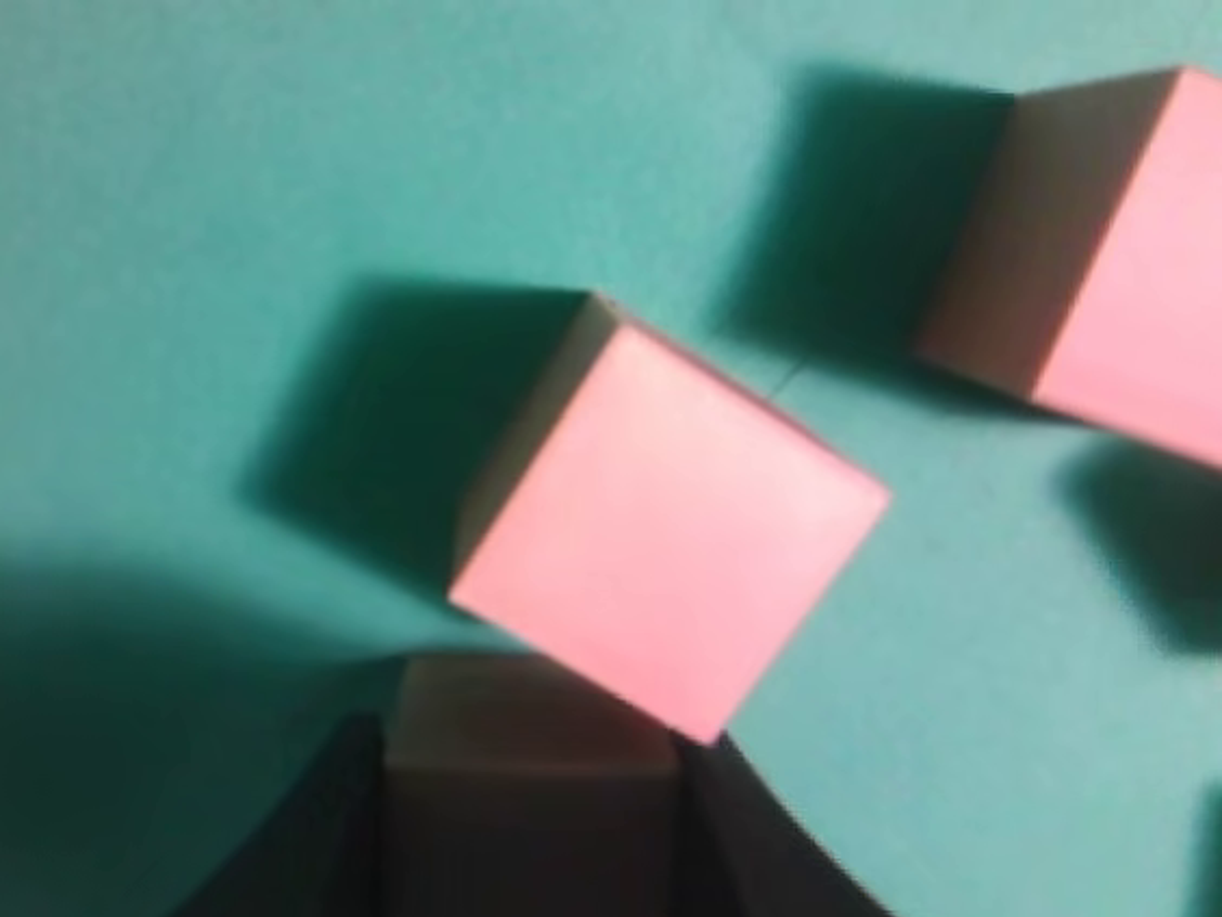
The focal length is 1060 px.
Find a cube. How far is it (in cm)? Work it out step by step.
Position in the image: (655, 530)
Edge pixels: (566, 664), (744, 389)
Span in the image = sqrt((744 - 566)**2 + (664 - 389)**2) = 328 px
Actual span ~ 3.0 cm
Depth = focal length * actual span / span in the image = 1060 * 3.0 / 328 = 9.7 cm
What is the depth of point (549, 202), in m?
0.119
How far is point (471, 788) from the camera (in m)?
0.104
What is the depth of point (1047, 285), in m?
0.099
